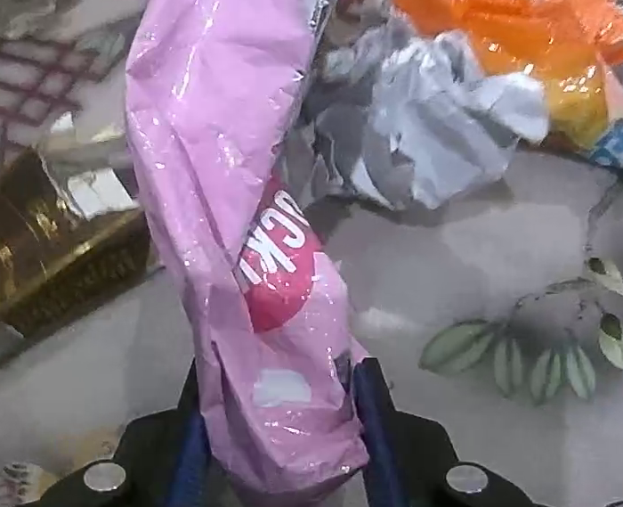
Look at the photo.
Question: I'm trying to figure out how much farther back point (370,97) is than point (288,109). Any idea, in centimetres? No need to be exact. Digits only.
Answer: 4

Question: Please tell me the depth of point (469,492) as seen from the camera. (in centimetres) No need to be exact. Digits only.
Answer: 8

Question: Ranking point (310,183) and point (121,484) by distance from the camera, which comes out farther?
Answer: point (310,183)

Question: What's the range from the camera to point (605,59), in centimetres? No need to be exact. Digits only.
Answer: 17

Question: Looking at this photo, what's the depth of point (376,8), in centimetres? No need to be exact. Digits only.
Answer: 15

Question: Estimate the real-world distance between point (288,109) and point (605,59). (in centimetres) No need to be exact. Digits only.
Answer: 13

